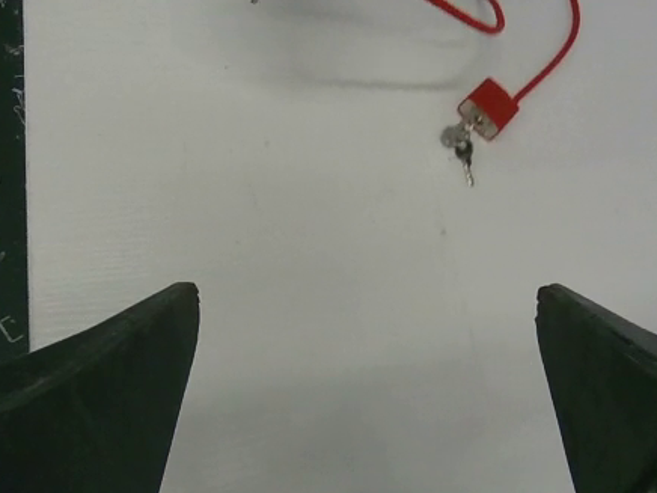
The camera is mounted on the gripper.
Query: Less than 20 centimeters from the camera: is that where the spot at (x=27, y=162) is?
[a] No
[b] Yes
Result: a
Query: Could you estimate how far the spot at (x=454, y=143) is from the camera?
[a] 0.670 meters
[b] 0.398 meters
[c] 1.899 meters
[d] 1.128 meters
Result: b
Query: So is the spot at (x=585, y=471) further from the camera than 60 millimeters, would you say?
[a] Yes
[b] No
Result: a
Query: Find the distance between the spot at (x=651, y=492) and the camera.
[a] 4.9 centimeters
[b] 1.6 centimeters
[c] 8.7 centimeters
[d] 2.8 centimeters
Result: c
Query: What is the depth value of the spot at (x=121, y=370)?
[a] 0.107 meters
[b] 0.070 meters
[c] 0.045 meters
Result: a
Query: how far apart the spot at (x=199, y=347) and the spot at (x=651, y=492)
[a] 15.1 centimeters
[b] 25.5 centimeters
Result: b
